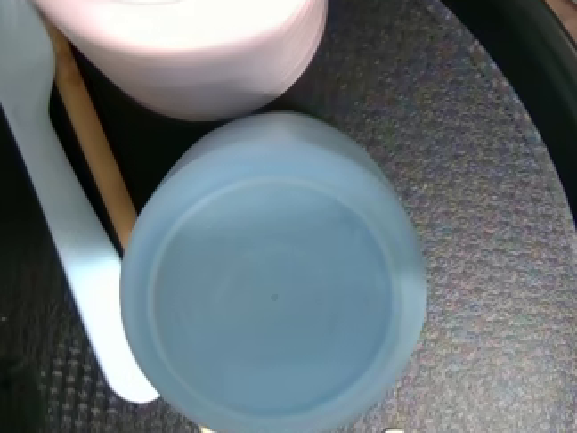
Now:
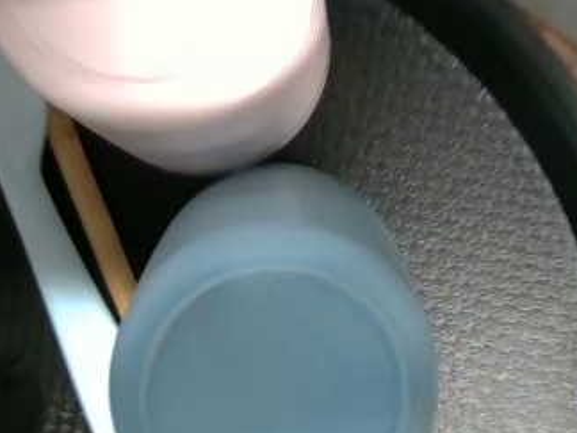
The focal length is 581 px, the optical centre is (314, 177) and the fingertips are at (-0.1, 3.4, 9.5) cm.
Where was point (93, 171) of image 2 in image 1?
[100, 119]
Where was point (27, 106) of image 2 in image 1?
[35, 49]
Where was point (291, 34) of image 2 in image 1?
out of view
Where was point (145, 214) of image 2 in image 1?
[149, 163]
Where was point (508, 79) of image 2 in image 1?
[500, 31]
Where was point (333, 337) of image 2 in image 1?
[329, 248]
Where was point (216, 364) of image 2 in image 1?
[219, 271]
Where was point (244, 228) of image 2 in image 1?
[246, 148]
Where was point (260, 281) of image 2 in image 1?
[261, 194]
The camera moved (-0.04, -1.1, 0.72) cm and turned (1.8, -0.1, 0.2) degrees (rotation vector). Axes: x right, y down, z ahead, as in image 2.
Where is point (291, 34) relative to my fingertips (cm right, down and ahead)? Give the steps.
Same point in image 1: out of view, so can't triangulate
Depth by eye ≈ 9.9 cm
Right of the camera = (x − centre x) × depth ÷ focal length = (291 − 314) × 9.9 ÷ 581 = -0.4 cm
Down from the camera = (y − centre y) × depth ÷ focal length = (34 − 177) × 9.9 ÷ 581 = -2.4 cm
From the fingertips = (right, down, depth) − fingertips = (-0.4, -2.4, 9.9) − (-0.1, 3.4, 9.5) = (-0.3, -5.8, 0.4) cm
Between the fingers? no
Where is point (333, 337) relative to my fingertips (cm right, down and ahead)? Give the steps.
Same point in image 1: (329, 248)
Lens distortion: small
Corrected for the turn = (329, 248) rotated by (-1.8, 0.1, -0.2) degrees = (330, 267)
Disparity in y = 267 − 337 = -70 px
Pixels from centre = 267 − 177 = 90 px
Depth = (focal length × move down − pixels from centre × move ahead) ÷ disparity = (581 × (-1.1) − 90 × 0.72) ÷ (-70) = (-639.1 − 64.8) ÷ (-70) = -703.9 ÷ (-70) = 10.1 cm
Right of the camera = (x − centre x) × depth ÷ focal length = (333 − 314) × 10.1 ÷ 581 = 0.3 cm
Down from the camera = (y − centre y) × depth ÷ focal length = (337 − 177) × 10.1 ÷ 581 = 2.8 cm
From the fingertips = (right, down, depth) − fingertips = (0.3, 2.8, 10.1) − (-0.1, 3.4, 9.5) = (0.4, -0.6, 0.6) cm
Between the fingers? maybe
